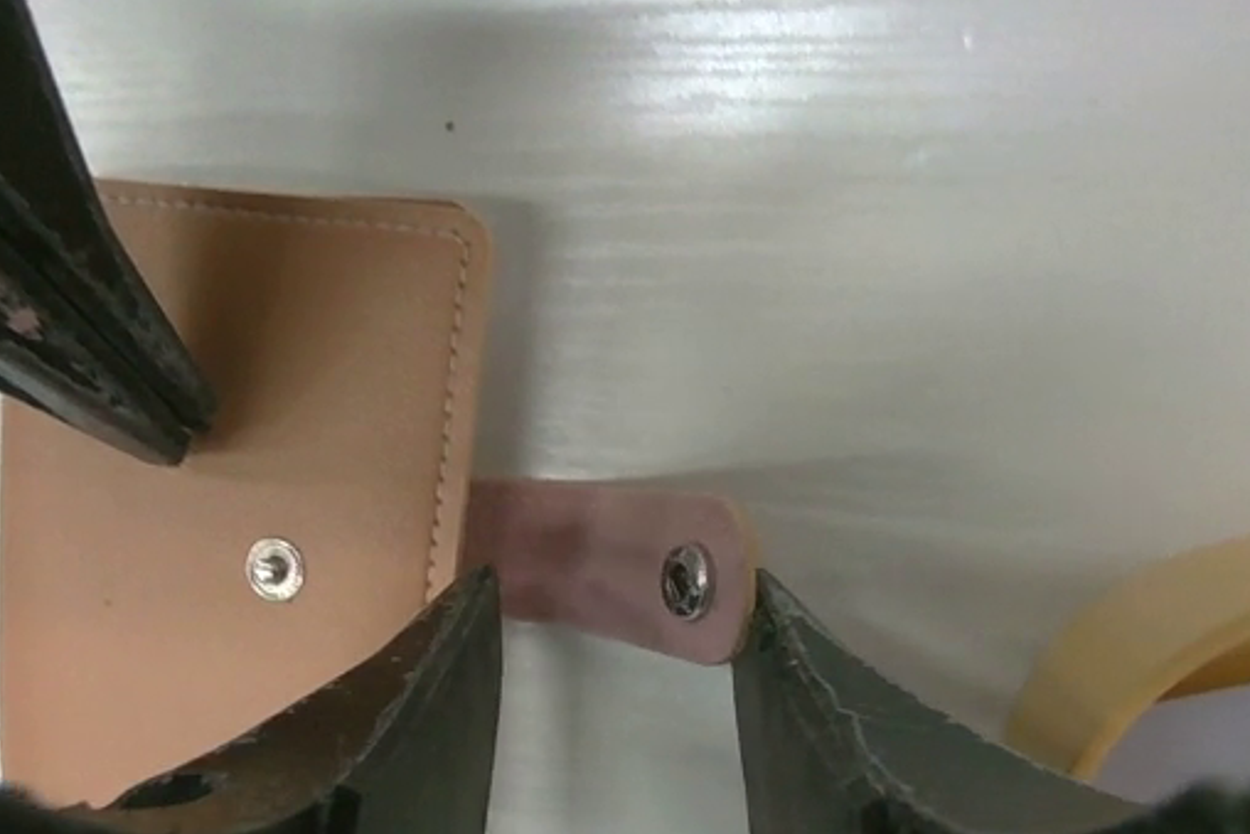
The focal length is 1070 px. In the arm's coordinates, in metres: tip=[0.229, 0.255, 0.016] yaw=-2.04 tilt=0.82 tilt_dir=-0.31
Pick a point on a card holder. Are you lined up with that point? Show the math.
Card holder: pixel (326, 441)
Spot straight below the gripper: (613, 588)
Gap right in the picture: about -0.039 m
Gap up in the picture: about 0.020 m
Picture right, in the arm's axes = (cos(yaw), sin(yaw)) = (cos(-2.04), sin(-2.04)) = (-0.452, -0.892)
Picture up, in the arm's axes = (-sin(yaw), cos(yaw)) = (0.892, -0.452)
Move = gap right * picture right + gap up * picture up = -0.039 * (-0.452, -0.892) + 0.020 * (0.892, -0.452) = (0.035, 0.026) m
Target = tip + move = (0.229, 0.255) + (0.035, 0.026) = (0.264, 0.281) m
Distance to move = sqrt(0.035^2 + 0.026^2) = 0.044 m
Lined up (within 0.02 m)? 0.044 >= 0.02, so no
